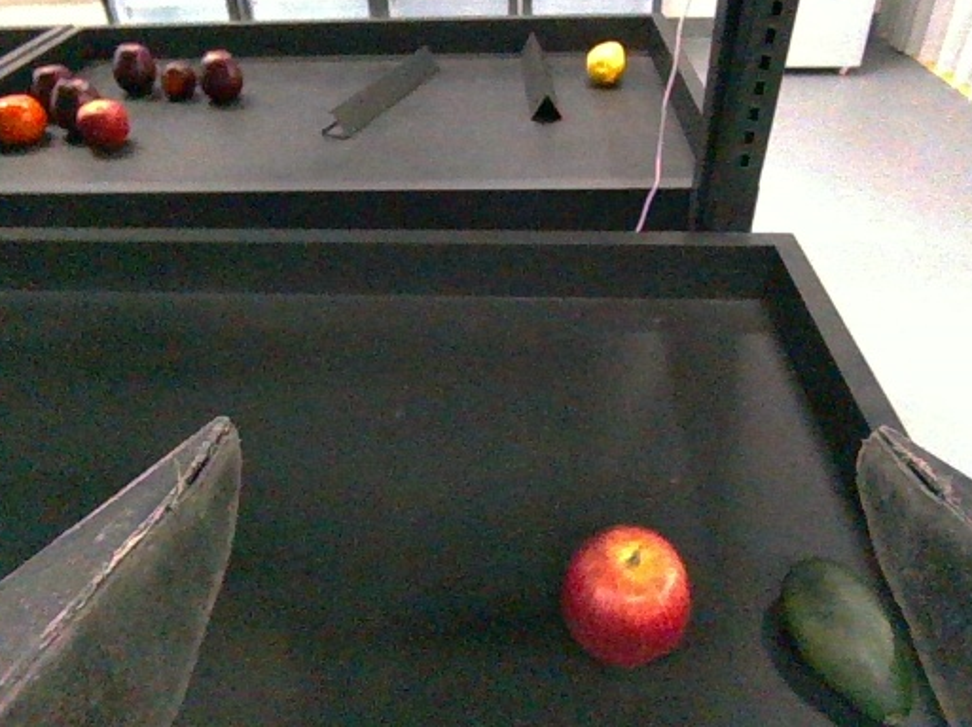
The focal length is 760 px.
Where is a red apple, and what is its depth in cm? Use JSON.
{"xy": [624, 595], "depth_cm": 46.0}
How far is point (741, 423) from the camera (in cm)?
66.3
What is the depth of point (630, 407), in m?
0.68
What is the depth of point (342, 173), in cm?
108.4
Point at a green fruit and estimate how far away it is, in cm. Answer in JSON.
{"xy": [846, 638], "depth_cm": 45.0}
